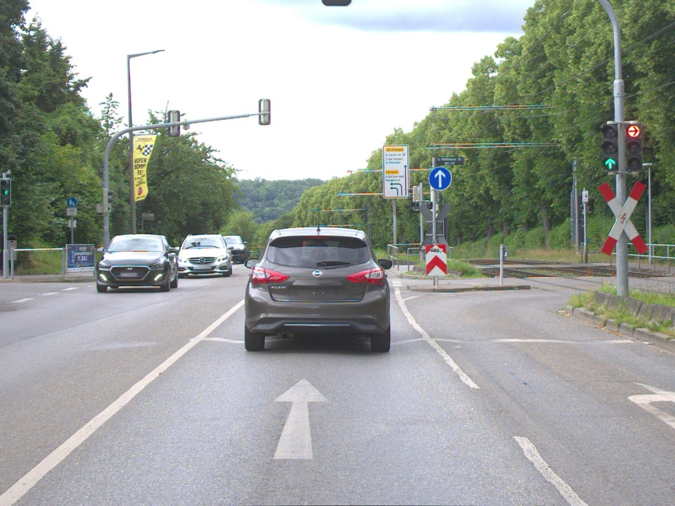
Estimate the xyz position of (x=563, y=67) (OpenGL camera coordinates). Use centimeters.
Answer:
(1193, 976, -7623)

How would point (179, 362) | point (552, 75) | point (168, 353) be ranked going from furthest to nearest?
1. point (552, 75)
2. point (168, 353)
3. point (179, 362)

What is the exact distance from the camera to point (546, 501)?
8.01 metres

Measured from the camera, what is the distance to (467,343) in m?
19.3

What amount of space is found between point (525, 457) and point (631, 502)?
1493mm

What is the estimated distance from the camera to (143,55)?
3017 inches

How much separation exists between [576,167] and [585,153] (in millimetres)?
8494

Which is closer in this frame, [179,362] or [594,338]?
[179,362]

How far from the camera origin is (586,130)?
68.3 metres

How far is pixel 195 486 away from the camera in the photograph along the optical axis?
8577mm

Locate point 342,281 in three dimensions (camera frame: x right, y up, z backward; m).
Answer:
(0.06, -0.32, -16.56)

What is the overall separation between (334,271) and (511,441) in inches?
262

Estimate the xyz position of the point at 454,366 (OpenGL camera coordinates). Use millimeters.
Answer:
(1262, -1218, -15654)

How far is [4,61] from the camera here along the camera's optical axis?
5009 centimetres

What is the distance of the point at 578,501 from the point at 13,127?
44.6m

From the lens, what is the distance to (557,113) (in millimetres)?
77668

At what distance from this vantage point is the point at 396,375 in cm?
1500

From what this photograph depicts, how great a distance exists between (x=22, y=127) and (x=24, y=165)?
4.82 feet

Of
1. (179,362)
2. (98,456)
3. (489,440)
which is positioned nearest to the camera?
(98,456)

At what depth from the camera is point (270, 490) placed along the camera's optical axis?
822 cm

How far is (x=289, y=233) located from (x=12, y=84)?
111 ft

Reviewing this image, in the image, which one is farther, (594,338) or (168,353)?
(594,338)

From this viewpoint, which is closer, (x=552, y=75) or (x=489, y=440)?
(x=489, y=440)
